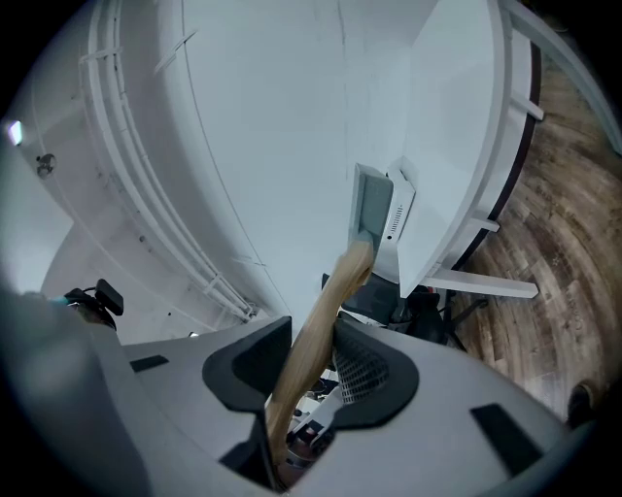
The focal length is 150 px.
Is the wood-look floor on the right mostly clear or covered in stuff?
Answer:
The visible floor on the right is mostly clear.
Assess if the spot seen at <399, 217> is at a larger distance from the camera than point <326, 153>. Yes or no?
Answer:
No.
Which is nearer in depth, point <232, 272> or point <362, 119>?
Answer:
Point <362, 119>.
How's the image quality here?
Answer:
Fisheye view, dark corners, slightly soft
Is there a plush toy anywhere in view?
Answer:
No, there's no plush toy in view.
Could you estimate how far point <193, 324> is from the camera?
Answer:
Approx. 224.6 centimeters.
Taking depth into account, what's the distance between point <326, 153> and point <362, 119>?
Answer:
Approx. 27.7 centimeters.
